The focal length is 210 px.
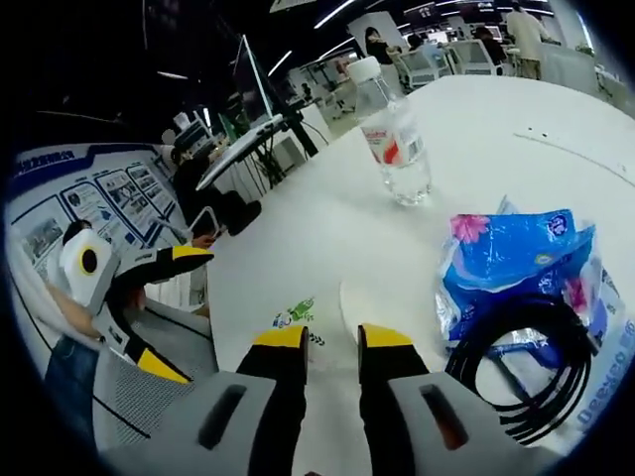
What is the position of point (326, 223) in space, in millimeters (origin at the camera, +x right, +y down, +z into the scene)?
(-2, -13, 308)

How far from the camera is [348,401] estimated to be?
12.8 cm

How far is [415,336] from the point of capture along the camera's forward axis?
0.143 metres

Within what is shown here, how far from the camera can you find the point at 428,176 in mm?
218

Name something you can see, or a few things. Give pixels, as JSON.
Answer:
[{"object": "water bottle", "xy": [395, 139]}, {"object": "blue tissue pack", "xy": [516, 253]}, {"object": "black cable coil", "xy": [516, 357]}]

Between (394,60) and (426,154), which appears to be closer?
(426,154)

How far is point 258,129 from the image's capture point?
1.478 ft

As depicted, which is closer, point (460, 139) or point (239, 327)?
point (239, 327)

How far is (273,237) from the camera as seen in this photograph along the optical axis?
0.358m

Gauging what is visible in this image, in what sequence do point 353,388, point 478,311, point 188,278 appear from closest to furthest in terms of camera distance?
point 478,311 → point 353,388 → point 188,278

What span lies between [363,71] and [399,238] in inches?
7.02

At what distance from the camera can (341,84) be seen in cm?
378.4

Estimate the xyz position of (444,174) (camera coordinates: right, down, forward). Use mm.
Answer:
(163, -82, 253)

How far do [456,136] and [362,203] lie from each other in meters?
0.228

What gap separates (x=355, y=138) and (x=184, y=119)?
15.993 feet

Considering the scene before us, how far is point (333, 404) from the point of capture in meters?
0.130

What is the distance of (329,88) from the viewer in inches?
163.67

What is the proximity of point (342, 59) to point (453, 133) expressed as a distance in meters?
5.311
